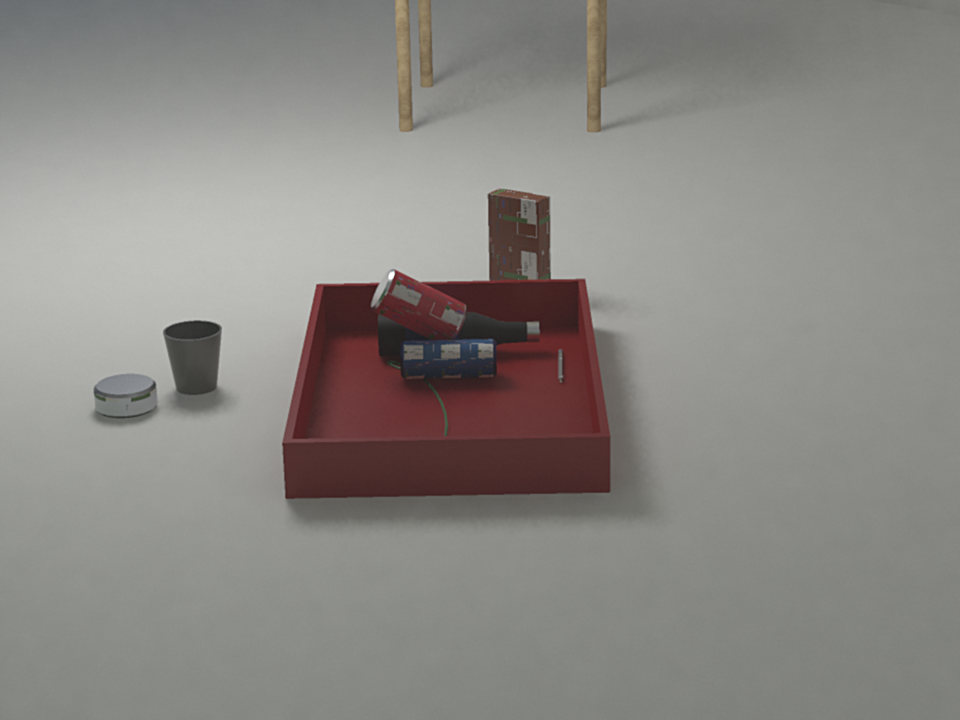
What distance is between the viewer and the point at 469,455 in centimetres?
254.9

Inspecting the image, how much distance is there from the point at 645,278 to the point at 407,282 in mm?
556

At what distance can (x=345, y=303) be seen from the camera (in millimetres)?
3101

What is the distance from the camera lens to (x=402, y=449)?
2.54 metres

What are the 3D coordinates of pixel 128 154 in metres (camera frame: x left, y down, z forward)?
(0.690, -0.403, 4.095)

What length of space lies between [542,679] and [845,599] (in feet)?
1.23

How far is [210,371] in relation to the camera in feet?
9.48

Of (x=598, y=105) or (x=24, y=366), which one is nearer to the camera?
(x=24, y=366)

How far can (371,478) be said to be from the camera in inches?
100.75

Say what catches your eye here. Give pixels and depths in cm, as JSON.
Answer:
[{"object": "can", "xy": [418, 306], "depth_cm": 290.5}, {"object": "box", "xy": [519, 235], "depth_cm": 321.5}]

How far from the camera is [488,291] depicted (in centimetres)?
309.6

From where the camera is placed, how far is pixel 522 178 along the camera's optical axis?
388.2 centimetres

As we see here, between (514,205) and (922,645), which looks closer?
(922,645)

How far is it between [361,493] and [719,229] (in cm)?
120.5

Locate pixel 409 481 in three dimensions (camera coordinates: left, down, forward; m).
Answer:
(0.086, 0.149, 2.561)

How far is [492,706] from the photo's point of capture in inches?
82.40

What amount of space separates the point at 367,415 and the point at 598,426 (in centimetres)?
36.3

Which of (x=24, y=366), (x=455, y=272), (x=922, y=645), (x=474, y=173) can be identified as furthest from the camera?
(x=474, y=173)
